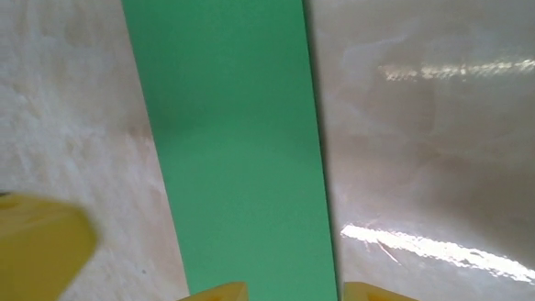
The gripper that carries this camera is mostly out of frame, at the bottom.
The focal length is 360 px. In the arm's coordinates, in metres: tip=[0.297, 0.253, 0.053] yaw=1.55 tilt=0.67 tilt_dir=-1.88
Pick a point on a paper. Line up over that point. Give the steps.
Paper: at (239, 168)
Where the gripper would land: (371, 235)
Gap right in the image ≈ -0.062 m
Gap up in the image ≈ 0.014 m
Image right, in the arm's axes = (cos(yaw), sin(yaw)) = (cos(1.55), sin(1.55)) = (0.021, 1.000)
Image up, in the arm's axes = (-sin(yaw), cos(yaw)) = (-1.000, 0.021)
Move = gap right × image right + gap up × image up = -0.062 × (0.021, 1.000) + 0.014 × (-1.000, 0.021) = (-0.015, -0.062) m
New position = tip + move = (0.297, 0.253) + (-0.015, -0.062) = (0.282, 0.191) m
Distance to move = √((-0.015)² + (-0.062)²) = 0.064 m
Lined up already (within 0.02 m)? 0.064 ≥ 0.02, so no
